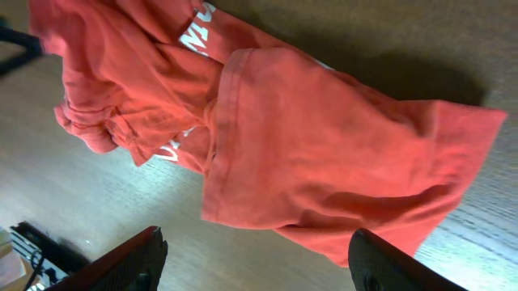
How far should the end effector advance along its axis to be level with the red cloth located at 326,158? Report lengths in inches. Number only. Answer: 3.8
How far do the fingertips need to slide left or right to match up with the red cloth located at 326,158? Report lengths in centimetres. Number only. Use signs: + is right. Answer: 5.0
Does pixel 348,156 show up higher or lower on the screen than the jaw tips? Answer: higher
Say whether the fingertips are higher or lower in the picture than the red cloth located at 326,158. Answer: lower
